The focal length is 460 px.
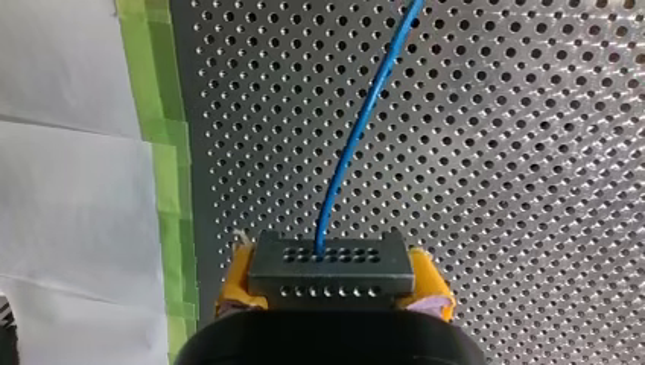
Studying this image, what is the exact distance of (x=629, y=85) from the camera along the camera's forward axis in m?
0.376

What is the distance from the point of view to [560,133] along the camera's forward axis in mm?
402

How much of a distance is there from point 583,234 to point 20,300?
0.728 m

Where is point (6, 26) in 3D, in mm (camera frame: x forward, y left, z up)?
(445, 310, 165)

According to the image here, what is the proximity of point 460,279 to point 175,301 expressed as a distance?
342mm

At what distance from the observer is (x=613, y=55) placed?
36.9 cm

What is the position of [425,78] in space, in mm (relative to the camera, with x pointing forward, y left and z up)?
(399, -88, 102)

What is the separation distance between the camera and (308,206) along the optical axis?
47.6 cm

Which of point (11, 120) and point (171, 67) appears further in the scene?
point (11, 120)

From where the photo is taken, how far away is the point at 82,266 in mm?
588

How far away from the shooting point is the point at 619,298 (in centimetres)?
46.5

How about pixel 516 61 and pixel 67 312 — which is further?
pixel 67 312

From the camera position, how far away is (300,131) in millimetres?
444

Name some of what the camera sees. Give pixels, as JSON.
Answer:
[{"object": "connector", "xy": [330, 263]}]

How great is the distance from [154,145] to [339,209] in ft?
0.664

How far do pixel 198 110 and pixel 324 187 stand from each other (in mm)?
145

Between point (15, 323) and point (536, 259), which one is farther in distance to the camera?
point (15, 323)

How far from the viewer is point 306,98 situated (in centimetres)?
42.5
